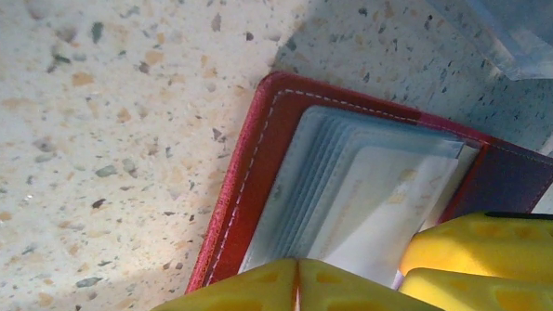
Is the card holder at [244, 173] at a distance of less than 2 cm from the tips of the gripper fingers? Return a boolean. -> false
